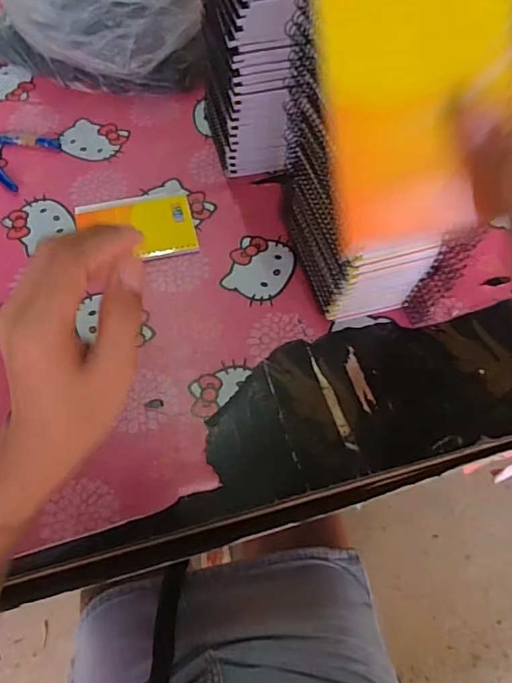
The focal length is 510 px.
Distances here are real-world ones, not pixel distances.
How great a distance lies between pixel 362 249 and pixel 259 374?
158 mm

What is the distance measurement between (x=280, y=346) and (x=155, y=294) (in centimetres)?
14.3

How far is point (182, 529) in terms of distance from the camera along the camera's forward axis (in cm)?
44.6

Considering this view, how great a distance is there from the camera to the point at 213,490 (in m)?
0.454

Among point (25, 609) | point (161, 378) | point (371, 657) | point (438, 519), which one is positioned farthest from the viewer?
point (438, 519)

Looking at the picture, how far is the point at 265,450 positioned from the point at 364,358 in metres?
0.139

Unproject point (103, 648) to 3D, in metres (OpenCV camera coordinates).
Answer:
(-0.168, 0.335, 0.561)

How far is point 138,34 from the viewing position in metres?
0.622

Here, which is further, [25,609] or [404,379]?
[25,609]

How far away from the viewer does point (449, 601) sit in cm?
128.5

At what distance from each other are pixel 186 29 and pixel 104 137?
0.571ft

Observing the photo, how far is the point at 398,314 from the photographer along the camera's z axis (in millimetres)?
544

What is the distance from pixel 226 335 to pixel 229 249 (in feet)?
0.357

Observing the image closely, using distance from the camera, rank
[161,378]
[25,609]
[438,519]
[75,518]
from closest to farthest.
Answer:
[75,518]
[161,378]
[25,609]
[438,519]

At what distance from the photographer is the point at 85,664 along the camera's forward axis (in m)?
0.575

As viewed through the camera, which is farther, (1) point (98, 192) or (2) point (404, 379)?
(1) point (98, 192)

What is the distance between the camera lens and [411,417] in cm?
49.5

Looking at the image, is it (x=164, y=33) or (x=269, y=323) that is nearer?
(x=269, y=323)

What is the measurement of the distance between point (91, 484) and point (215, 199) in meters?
0.350

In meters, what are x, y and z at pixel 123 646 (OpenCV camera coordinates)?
(-0.143, 0.325, 0.551)

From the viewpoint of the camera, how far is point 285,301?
1.793ft

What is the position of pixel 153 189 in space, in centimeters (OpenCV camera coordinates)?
(-12.5, -18.7, 60.9)

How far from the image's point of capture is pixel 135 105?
66.9 centimetres
